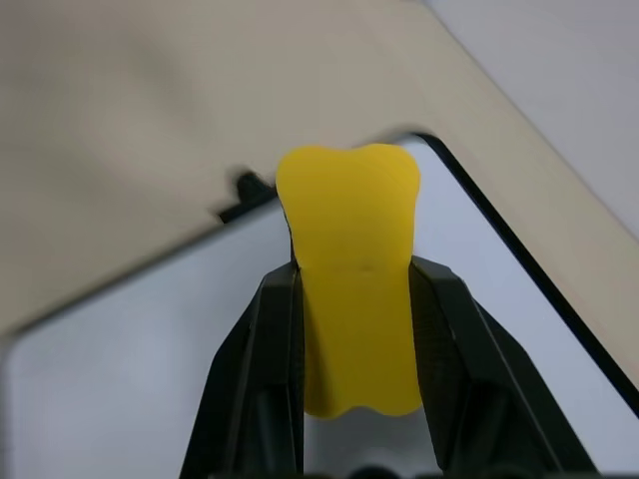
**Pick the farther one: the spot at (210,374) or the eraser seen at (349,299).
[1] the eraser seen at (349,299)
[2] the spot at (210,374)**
1

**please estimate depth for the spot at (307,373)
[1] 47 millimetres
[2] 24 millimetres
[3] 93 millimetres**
3

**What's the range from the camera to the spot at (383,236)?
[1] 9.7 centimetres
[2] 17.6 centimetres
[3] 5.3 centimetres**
1

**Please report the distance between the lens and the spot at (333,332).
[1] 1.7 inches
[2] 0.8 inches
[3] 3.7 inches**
3

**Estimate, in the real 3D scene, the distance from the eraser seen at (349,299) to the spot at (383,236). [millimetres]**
18 millimetres

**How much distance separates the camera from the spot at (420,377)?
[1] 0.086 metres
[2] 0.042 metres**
1

